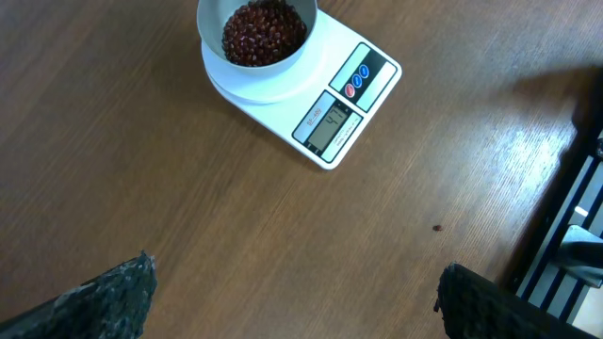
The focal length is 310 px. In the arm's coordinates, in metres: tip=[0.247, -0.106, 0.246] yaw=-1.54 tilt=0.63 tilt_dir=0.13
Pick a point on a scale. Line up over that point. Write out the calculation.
Scale: at (378, 94)
Going straight down, the gripper lands at: (316, 238)
Offset right in the picture ≈ 0.071 m
Offset up in the picture ≈ 0.165 m
Picture right, in the arm's axes = (cos(yaw), sin(yaw)) = (cos(-1.54), sin(-1.54)) = (0.031, -1.000)
Picture up, in the arm's axes = (-sin(yaw), cos(yaw)) = (1.000, 0.031)
Move = offset right * picture right + offset up * picture up = 0.071 * (0.031, -1.000) + 0.165 * (1.000, 0.031) = (0.167, -0.066) m
Goal = tip + move = (0.247, -0.106) + (0.167, -0.066) = (0.414, -0.172) m
Length of the move = sqrt(0.167^2 + (-0.066)^2) = 0.180 m
Lined up to begin with (within 0.02 m)? 0.180 >= 0.02, so no
